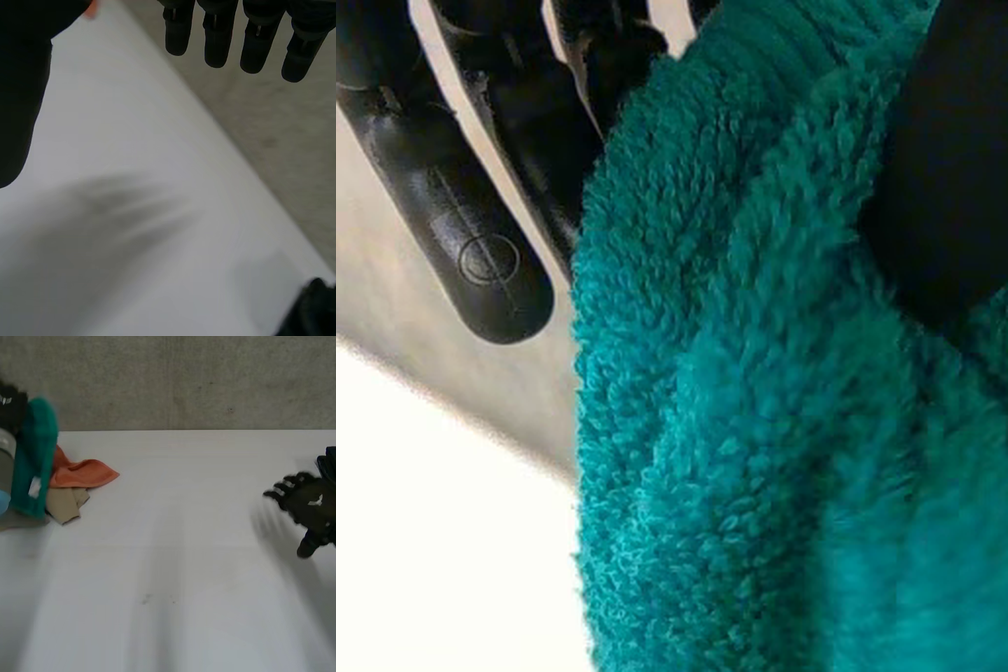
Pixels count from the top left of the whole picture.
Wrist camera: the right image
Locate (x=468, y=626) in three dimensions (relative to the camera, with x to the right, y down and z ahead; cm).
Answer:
(-12.5, 17.9, 48.2)

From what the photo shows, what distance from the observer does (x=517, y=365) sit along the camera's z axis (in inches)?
21.51

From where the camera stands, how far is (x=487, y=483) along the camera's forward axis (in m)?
0.52

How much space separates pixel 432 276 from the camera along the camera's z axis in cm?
54.0

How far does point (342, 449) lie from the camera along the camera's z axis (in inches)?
20.26

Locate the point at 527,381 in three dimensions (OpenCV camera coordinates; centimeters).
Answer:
(-10.1, 3.2, 54.8)

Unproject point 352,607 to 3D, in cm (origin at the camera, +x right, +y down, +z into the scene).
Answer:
(-19.3, 16.5, 47.5)

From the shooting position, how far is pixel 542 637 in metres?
0.49

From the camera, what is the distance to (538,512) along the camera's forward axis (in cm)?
52.1

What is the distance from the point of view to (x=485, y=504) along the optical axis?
514 millimetres

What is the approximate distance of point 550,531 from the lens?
1.695 ft

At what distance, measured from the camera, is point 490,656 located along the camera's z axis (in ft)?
1.57
